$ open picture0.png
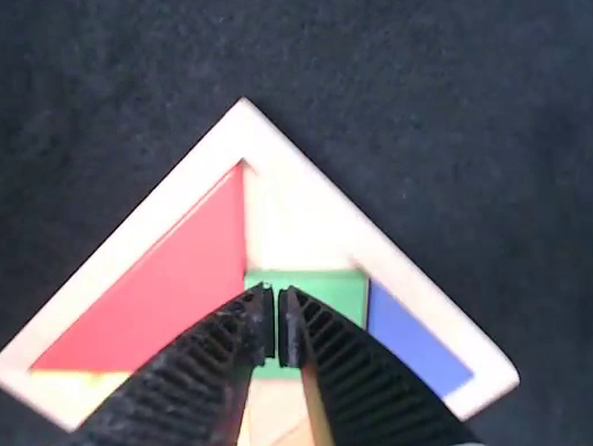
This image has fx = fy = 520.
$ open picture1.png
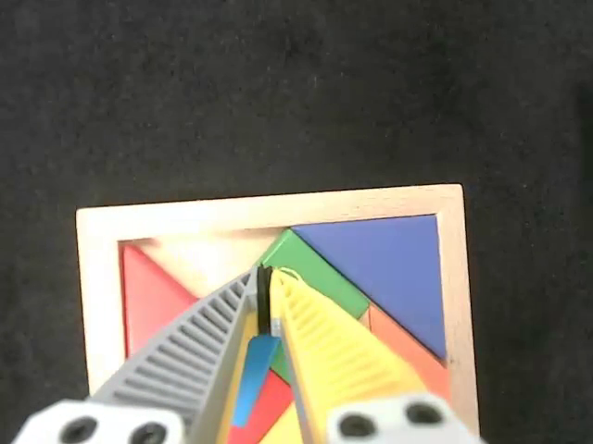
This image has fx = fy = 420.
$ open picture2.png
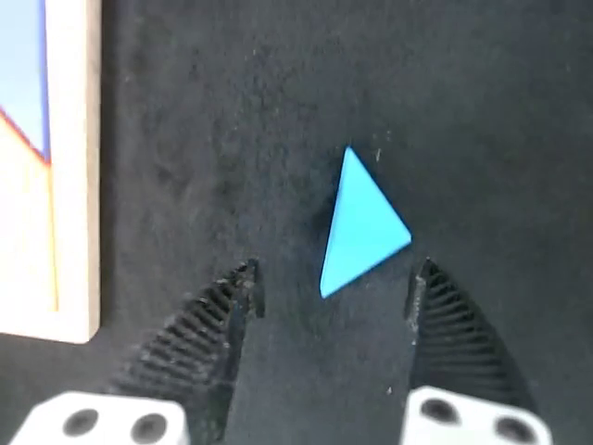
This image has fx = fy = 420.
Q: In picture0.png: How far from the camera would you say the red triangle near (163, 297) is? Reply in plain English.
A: The red triangle near (163, 297) is at a depth of 162 millimeters.
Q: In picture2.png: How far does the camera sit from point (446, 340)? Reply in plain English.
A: The depth of point (446, 340) is 95 millimeters.
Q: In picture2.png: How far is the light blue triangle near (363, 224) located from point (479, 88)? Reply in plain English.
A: Measured in 3D, the distance from the light blue triangle near (363, 224) to point (479, 88) is 53 millimeters.
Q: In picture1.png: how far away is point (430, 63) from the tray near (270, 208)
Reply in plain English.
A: The actual distance between the tray near (270, 208) and point (430, 63) is close to 76 millimeters.
